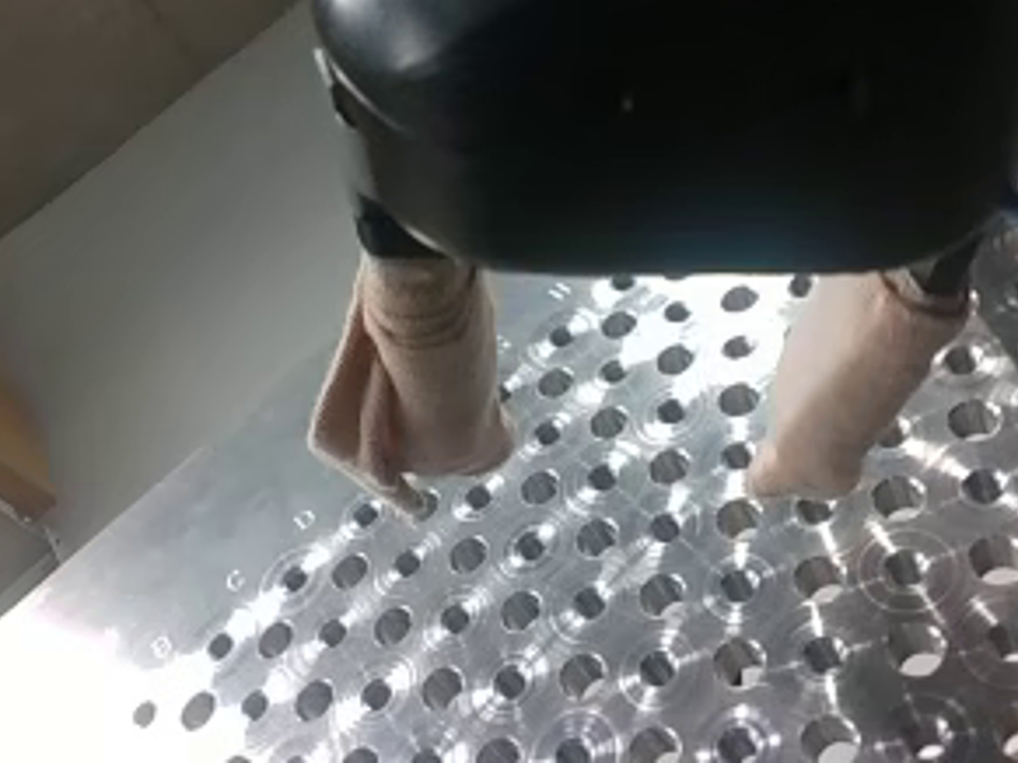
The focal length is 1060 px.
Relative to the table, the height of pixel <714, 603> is 0 mm.
